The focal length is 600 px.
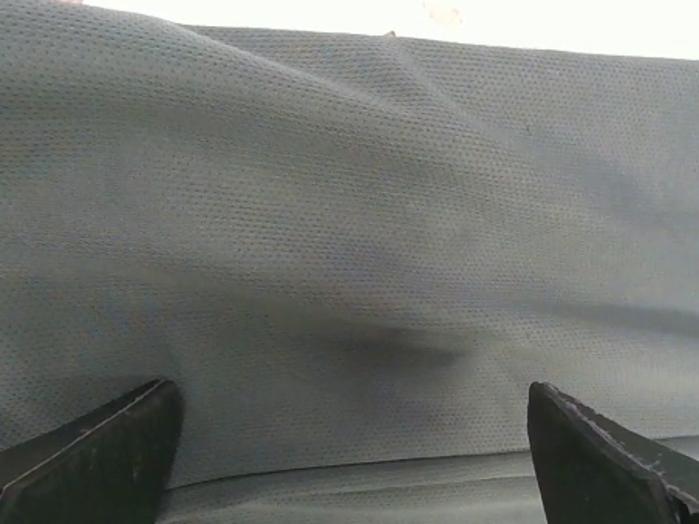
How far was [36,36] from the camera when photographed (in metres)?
0.124

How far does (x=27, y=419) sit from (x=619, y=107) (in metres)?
0.176

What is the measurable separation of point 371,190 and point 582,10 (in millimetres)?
77

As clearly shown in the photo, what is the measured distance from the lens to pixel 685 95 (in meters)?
0.177

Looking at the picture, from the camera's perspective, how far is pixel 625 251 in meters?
0.185

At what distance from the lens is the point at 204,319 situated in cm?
14.7

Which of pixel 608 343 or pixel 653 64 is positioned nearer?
pixel 653 64

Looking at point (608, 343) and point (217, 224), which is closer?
point (217, 224)

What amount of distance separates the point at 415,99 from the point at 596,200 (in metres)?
0.066

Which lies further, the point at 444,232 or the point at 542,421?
the point at 444,232

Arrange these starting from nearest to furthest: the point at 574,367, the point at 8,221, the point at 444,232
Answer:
1. the point at 8,221
2. the point at 444,232
3. the point at 574,367

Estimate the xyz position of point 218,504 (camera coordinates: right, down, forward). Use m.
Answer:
(-0.035, 0.065, 0.160)

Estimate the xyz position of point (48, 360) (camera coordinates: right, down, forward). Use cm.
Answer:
(-6.8, 2.2, 13.8)

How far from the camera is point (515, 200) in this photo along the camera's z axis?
0.167 metres

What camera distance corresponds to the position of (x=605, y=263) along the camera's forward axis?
0.603ft

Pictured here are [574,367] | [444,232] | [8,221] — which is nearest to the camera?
[8,221]

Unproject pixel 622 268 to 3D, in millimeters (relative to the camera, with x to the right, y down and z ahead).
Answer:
(87, 2, 186)

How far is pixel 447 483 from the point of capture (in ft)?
0.585

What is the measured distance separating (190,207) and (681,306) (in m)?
0.163

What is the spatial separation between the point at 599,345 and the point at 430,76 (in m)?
0.103

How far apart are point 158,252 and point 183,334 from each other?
21mm

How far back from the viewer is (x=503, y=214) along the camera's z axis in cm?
16.6

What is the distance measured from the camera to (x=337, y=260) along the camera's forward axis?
0.151 metres
